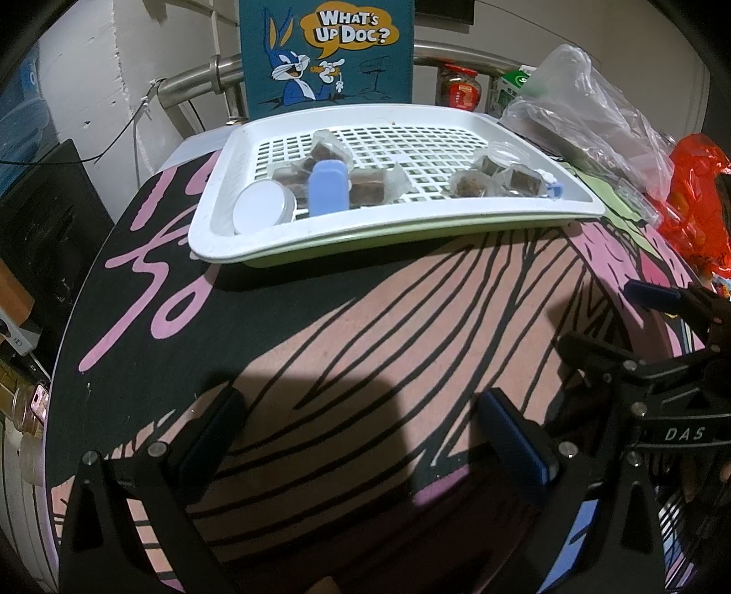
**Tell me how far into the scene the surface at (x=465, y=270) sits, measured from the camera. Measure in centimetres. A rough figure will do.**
~16 centimetres.

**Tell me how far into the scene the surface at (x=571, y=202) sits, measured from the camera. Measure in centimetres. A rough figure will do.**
~15 centimetres.

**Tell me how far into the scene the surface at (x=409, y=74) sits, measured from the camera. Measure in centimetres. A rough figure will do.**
~32 centimetres.

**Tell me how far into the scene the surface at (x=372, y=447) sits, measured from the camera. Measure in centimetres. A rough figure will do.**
~10 centimetres.

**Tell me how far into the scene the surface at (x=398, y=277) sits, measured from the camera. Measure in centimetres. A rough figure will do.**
~15 centimetres.

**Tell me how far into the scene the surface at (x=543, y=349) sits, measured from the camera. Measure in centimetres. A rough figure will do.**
~13 centimetres.

